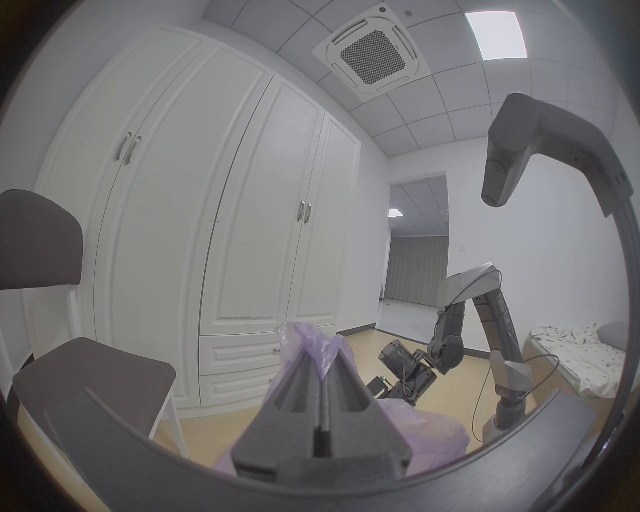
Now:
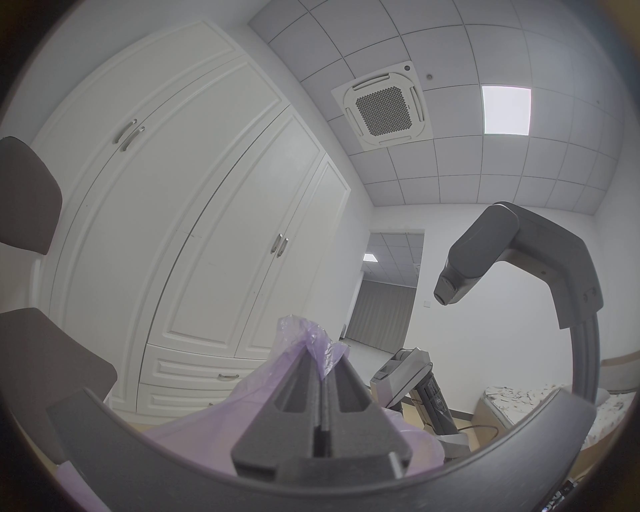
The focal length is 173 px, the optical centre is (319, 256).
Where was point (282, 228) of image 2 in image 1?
[302, 195]
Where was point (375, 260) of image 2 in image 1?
[400, 214]
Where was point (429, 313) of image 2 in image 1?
[465, 256]
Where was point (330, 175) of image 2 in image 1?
[336, 132]
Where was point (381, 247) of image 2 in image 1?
[404, 199]
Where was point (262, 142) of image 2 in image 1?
[259, 115]
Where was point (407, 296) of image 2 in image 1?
[439, 246]
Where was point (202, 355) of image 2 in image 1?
[254, 334]
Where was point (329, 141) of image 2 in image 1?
[325, 102]
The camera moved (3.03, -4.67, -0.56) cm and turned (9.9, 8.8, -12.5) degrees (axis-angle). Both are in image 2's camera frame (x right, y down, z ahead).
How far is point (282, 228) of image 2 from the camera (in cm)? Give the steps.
Match in image 1: (302, 195)
Lens distortion: small
With the camera's turn undone = (302, 195) rotated by (-9.9, -8.8, 12.5) degrees = (286, 221)
Disparity in y = 221 - 228 = -7 px, too small to triangulate
Estimated depth ≈ 88.1 cm
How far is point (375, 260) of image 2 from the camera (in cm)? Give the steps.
Match in image 1: (400, 214)
Lens distortion: small
With the camera's turn undone = (400, 214) rotated by (-9.9, -8.8, 12.5) degrees = (372, 260)
Disparity in x = 372 - 375 = -3 px, too small to triangulate
Estimated depth ≈ 542.9 cm
